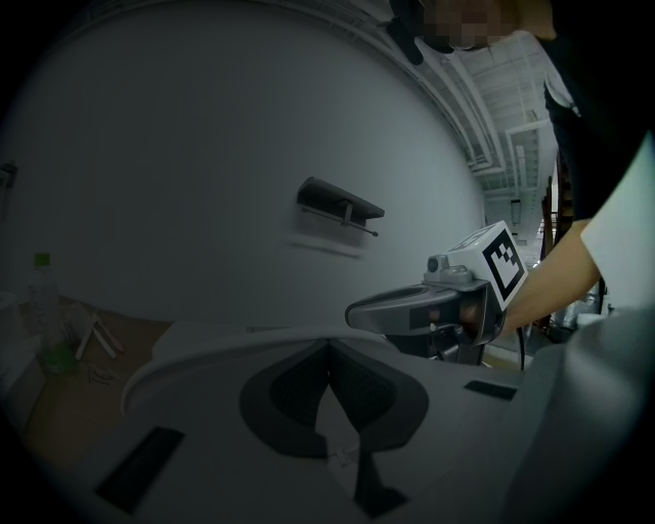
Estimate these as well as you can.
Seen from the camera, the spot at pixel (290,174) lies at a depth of 0.432 m.
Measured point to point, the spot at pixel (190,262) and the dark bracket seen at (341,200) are 0.451 m apart.
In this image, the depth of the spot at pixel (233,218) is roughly 0.370 m.
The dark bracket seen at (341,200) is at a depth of 0.443 m.
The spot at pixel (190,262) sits 0.325 m from the camera.
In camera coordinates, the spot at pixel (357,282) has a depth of 0.579 m.
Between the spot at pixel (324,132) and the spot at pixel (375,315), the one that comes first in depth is the spot at pixel (375,315).
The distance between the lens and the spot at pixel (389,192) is 0.643 m.
